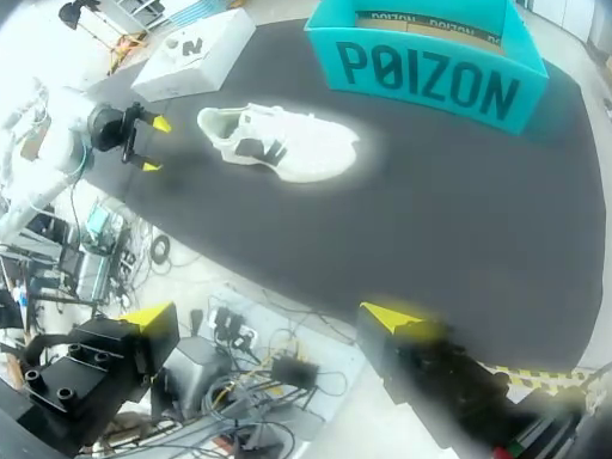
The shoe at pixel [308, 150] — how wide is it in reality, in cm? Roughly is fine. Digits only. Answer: 9
